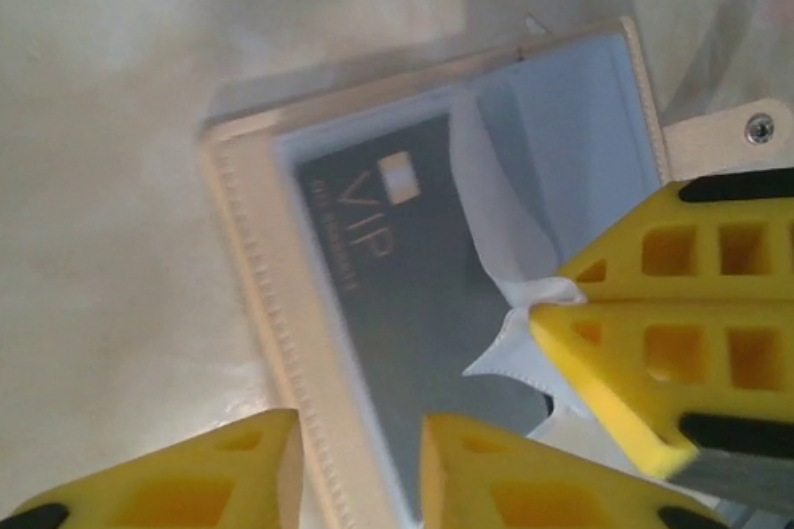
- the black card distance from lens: 156 mm
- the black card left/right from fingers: right 15 mm
